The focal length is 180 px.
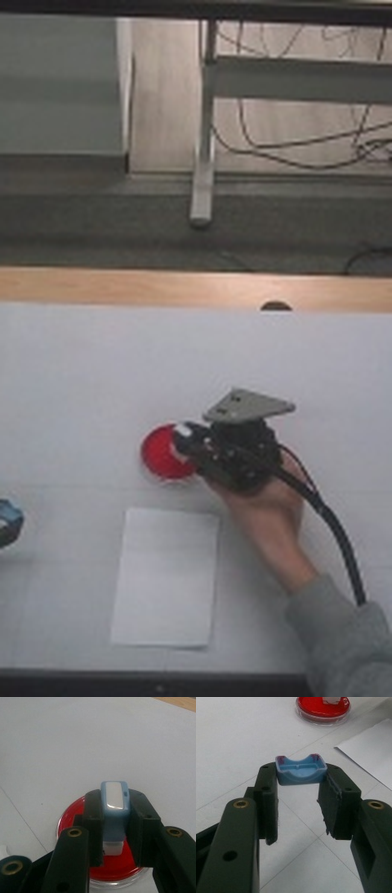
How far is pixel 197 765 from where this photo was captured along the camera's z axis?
0.619 ft

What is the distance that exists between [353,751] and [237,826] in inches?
7.48

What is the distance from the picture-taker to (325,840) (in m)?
0.15

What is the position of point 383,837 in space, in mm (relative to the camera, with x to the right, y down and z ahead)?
(31, 15, 62)

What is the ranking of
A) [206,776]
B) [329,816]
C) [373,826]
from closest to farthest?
[373,826] → [329,816] → [206,776]

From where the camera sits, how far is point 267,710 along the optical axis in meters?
0.26

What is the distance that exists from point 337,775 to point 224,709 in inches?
9.16

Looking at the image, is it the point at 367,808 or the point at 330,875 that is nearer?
the point at 367,808

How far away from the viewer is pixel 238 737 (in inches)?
8.68

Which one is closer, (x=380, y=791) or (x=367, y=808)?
(x=367, y=808)

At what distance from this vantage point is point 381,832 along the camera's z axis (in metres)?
0.06

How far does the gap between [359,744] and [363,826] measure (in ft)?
0.58

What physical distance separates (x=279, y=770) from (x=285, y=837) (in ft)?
0.21

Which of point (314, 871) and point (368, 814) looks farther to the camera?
point (314, 871)

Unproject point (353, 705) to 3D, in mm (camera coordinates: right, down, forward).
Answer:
(92, -140, 280)

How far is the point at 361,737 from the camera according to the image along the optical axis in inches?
9.21

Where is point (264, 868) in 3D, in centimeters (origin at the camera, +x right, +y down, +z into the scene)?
(-2.3, 5.6, 13.3)

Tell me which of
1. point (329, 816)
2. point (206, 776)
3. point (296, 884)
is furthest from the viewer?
point (206, 776)

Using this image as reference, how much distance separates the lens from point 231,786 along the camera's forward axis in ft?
0.58

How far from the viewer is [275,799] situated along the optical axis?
8.5cm

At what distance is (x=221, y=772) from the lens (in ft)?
0.61

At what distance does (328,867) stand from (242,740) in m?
0.17

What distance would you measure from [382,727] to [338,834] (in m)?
0.22
